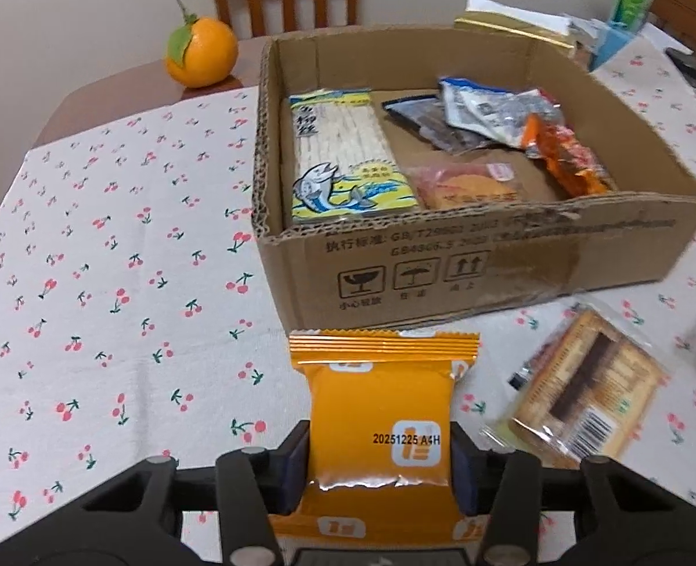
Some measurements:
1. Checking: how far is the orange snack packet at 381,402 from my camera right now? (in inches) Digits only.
5.5
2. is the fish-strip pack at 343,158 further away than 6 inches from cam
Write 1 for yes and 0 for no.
1
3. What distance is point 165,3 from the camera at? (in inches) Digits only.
36.3
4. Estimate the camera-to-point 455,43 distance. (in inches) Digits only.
13.3
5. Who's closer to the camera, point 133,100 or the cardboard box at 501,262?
cardboard box at 501,262
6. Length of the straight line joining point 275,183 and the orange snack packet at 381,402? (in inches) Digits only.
5.3
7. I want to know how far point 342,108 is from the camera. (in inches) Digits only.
12.4
